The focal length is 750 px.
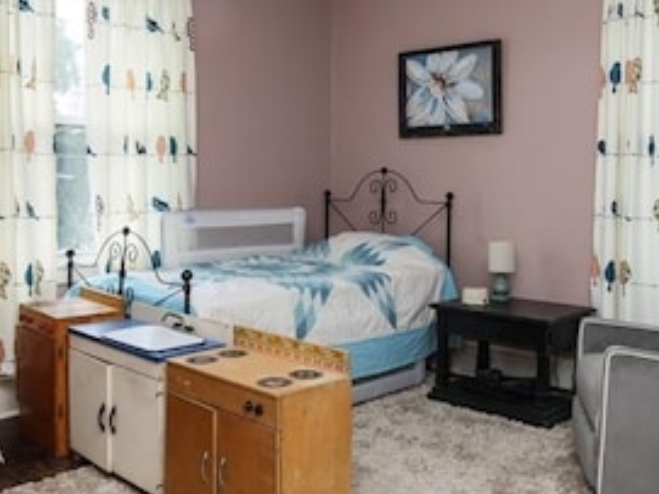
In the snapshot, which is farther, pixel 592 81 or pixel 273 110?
pixel 273 110

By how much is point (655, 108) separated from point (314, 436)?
2.61 metres

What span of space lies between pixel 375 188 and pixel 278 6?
4.63ft

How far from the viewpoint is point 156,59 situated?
13.9 ft

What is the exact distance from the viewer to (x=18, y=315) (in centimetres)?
354

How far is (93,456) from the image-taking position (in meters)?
3.04

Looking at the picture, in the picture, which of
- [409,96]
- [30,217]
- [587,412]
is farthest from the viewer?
[409,96]

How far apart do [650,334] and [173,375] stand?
2040 mm

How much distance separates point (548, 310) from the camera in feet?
13.3

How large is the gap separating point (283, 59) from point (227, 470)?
334 cm

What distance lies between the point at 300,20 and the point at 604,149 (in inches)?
90.6

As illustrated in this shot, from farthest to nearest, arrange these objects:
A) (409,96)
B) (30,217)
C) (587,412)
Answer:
1. (409,96)
2. (30,217)
3. (587,412)

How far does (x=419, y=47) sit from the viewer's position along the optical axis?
4.93m

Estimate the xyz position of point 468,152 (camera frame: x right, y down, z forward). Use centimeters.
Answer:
(87, -60, 475)

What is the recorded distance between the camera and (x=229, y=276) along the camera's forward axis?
3950 millimetres

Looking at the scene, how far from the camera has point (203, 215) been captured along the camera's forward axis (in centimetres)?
441

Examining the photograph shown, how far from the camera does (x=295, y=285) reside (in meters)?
3.78

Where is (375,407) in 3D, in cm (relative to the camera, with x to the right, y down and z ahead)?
(24, 83, 396)

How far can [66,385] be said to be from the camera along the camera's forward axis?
3.20m

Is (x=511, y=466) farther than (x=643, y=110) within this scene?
No

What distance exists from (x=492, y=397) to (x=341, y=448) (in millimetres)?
1793

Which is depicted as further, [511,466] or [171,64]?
[171,64]

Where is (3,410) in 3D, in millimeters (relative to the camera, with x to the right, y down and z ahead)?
(-1626, 807, 3727)
